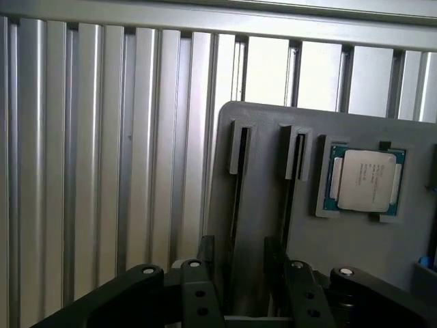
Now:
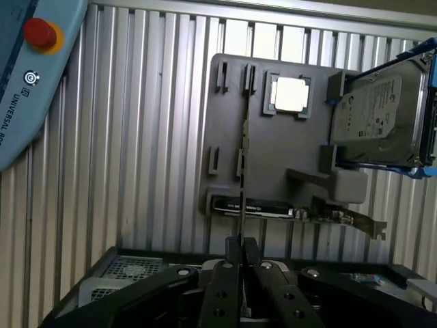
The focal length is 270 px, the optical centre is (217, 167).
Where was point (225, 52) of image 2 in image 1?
[246, 98]
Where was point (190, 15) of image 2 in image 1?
[182, 30]
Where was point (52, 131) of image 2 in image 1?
out of view
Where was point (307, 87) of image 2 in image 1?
[399, 166]
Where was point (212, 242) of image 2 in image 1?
out of view
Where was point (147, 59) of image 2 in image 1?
[104, 113]
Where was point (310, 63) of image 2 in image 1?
[399, 114]
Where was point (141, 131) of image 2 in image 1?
[97, 239]
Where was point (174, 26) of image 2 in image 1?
[152, 51]
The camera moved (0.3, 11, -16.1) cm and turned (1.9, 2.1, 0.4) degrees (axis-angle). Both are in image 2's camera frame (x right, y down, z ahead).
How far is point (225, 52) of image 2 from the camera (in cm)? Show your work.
In image 1: (246, 98)
Lens distortion: small
Corrected for the turn = (246, 98) rotated by (-1.9, -2.1, -0.4) degrees = (235, 108)
Shift in y = 108 - 52 = 56 px
Pixels from centre = 108 - 167 = -59 px
Depth = (focal length · move down - pixels from centre · move ahead) / shift = (270 · 11 - (-59) · (-16.1)) / 56 = (2970 - 949.9) / 56 = 2020.1 / 56 = 36.1 cm
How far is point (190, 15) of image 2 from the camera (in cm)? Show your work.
In image 1: (182, 30)
Lens distortion: small
Corrected for the turn = (182, 30) rotated by (-1.9, -2.1, -0.4) degrees = (172, 41)
Shift in y = 41 - 15 = 26 px
Pixels from centre = 41 - 167 = -126 px
Depth = (focal length · move down - pixels from centre · move ahead) / shift = (270 · 11 - (-126) · (-16.1)) / 26 = (2970 - 2028.6) / 26 = 941.4 / 26 = 36.2 cm
